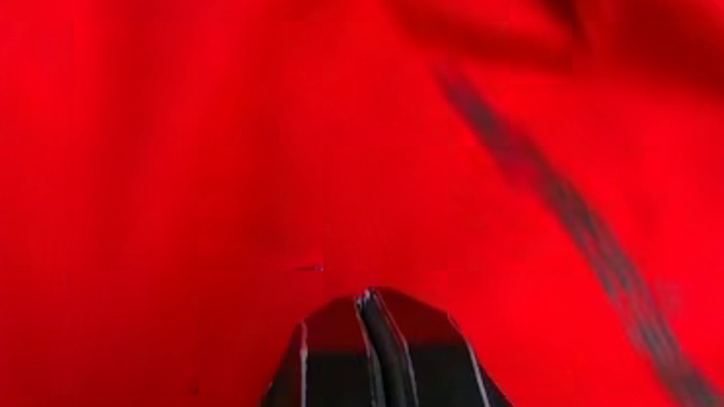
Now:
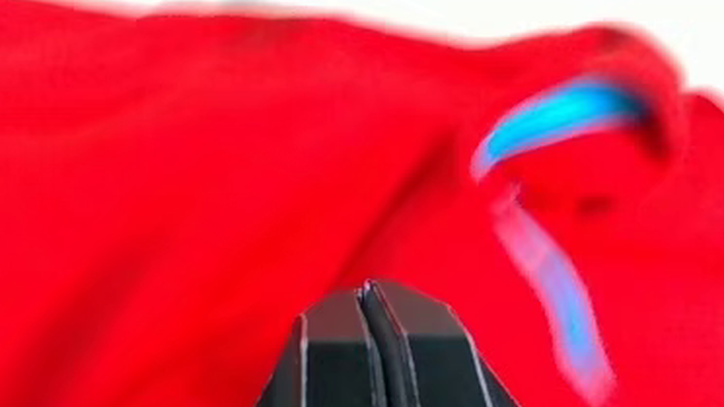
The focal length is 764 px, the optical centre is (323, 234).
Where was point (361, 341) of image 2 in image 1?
on the gripper
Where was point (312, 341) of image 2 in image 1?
on the gripper
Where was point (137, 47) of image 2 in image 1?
out of view
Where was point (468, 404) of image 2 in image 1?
on the gripper
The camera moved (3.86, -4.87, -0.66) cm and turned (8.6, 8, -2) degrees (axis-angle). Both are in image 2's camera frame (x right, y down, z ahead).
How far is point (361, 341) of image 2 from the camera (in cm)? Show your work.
In image 1: it moves with the camera, so can't triangulate
Depth by eye ~ 7.5 cm
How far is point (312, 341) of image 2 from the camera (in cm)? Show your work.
In image 1: it moves with the camera, so can't triangulate
Depth by eye ~ 7.5 cm
